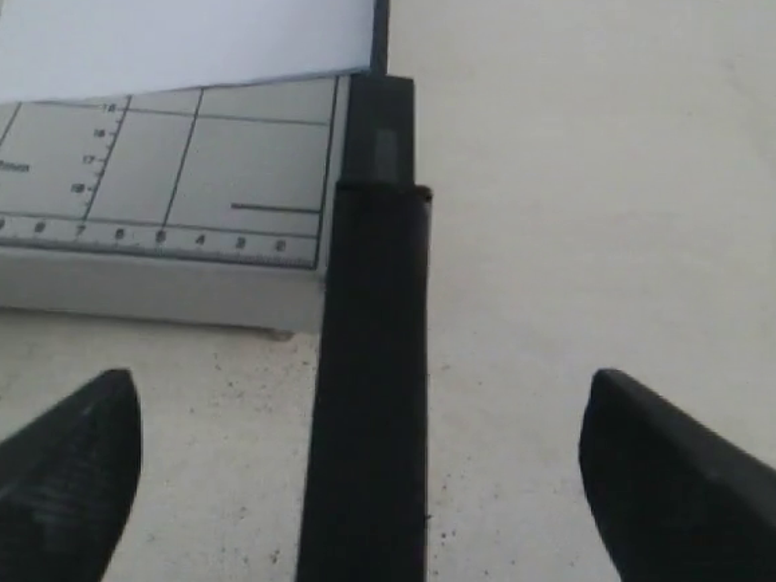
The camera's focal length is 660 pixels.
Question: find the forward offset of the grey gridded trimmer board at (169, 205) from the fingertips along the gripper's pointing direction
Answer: about 64 mm

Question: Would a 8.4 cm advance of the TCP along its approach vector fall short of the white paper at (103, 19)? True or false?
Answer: true

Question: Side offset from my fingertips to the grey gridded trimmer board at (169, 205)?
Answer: left by 50 mm

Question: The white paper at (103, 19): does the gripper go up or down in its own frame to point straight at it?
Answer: up

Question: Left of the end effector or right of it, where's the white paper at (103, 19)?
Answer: left

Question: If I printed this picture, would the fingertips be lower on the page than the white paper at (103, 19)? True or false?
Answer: true

